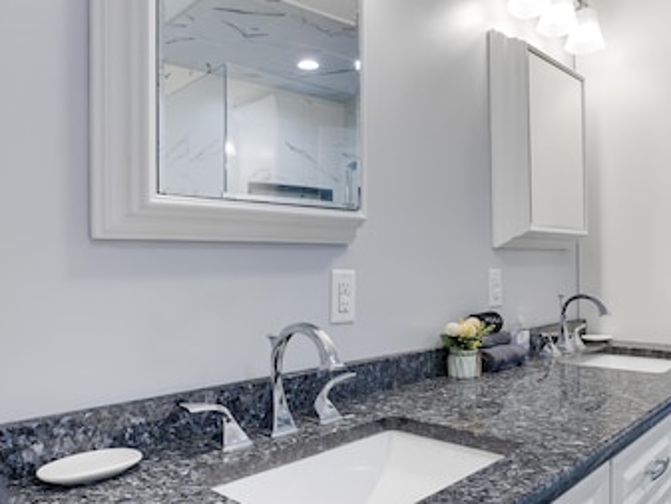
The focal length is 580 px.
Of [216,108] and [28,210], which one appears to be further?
[216,108]

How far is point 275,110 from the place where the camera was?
3.95 ft

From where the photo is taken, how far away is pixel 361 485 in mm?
1074

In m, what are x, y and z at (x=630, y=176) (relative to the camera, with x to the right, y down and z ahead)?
(1.18, -0.30, 2.24)

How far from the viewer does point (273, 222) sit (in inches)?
45.7

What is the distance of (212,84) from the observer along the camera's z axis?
1.11 m

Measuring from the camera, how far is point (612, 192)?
7.52 ft

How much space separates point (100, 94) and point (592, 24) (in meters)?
1.81

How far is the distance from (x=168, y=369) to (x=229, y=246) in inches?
10.2

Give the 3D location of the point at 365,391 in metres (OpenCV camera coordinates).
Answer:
(0.08, 0.33, 1.38)

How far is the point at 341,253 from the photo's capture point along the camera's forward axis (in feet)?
4.49

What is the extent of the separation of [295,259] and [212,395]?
1.12 feet

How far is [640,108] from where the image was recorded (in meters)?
2.21

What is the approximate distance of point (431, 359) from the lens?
1563 mm

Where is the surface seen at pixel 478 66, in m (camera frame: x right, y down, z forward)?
(0.46, -0.59, 1.83)

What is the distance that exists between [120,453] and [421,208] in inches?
38.2

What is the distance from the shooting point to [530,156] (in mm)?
1864

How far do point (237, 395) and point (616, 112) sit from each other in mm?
1952

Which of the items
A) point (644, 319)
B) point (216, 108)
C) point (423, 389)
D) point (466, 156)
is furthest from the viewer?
point (644, 319)

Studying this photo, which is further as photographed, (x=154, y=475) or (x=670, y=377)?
(x=670, y=377)

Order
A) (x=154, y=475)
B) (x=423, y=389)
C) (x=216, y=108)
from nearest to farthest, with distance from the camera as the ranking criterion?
(x=154, y=475)
(x=216, y=108)
(x=423, y=389)

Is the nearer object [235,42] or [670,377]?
[235,42]

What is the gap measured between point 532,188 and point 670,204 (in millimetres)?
701
